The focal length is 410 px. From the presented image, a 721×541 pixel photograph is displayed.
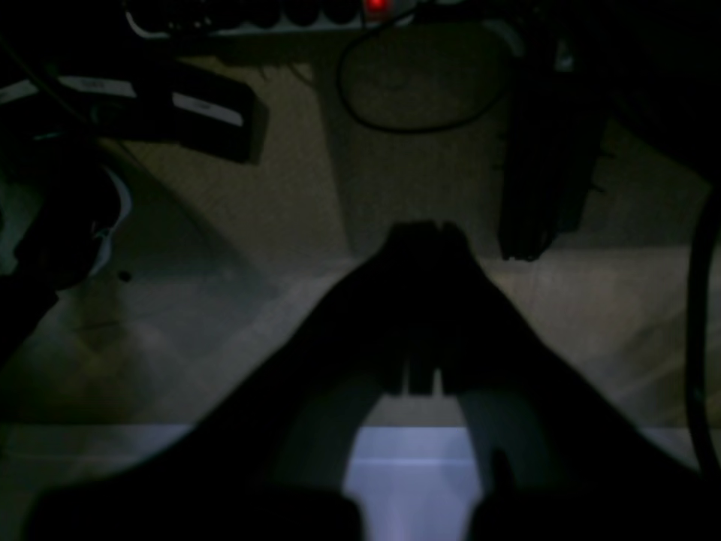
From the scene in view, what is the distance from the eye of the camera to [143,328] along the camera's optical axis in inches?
39.28

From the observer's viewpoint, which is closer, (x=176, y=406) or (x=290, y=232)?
(x=290, y=232)

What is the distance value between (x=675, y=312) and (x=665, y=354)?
13.1cm

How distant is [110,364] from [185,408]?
0.232 meters

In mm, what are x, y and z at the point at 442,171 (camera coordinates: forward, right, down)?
(618, 128, -152)

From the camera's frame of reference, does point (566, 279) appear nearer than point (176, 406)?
Yes

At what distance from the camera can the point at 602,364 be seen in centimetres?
86.0

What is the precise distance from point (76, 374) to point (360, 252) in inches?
35.70

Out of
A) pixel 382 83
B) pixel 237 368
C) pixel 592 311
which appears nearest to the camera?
pixel 382 83

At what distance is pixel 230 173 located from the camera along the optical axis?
0.685 metres

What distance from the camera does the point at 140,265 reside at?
0.858 metres

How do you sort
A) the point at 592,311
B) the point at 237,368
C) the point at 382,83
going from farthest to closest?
1. the point at 237,368
2. the point at 592,311
3. the point at 382,83

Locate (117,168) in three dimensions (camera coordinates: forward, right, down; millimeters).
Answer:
(713, -385, -164)

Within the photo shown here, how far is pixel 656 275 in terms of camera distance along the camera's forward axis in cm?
68.5

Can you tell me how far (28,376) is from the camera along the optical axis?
1.214 meters

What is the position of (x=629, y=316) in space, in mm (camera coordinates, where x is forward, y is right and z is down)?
(761, 546, 94)

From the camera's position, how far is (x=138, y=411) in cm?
126.8

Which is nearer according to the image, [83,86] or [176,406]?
[83,86]

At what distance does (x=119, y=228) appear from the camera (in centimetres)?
79.8

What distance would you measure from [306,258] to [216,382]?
0.529m

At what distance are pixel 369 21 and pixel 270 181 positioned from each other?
0.309 metres

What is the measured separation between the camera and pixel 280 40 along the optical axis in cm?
54.0

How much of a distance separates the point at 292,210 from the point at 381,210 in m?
0.151
